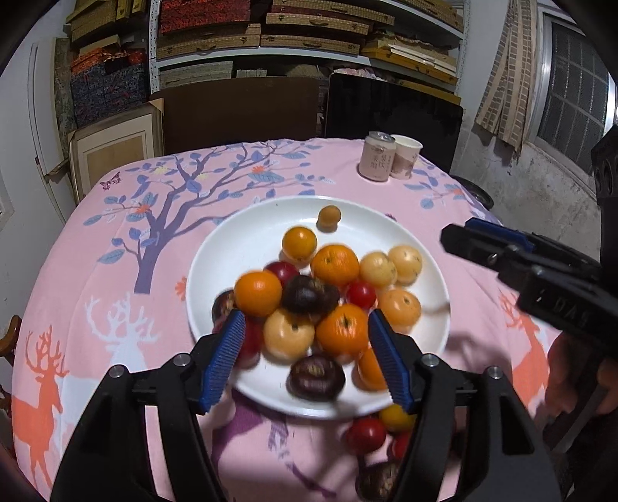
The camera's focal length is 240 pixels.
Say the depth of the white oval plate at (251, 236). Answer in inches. 10.7 inches.
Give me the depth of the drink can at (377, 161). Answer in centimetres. The camera is 41.6 centimetres from the drink can at (377, 161).
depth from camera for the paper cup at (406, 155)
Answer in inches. Maybe 16.7 inches.
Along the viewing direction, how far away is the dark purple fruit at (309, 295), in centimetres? About 16.7 centimetres from the camera.
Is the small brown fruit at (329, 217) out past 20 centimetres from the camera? yes
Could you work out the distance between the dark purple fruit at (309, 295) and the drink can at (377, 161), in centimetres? roughly 35.0 centimetres
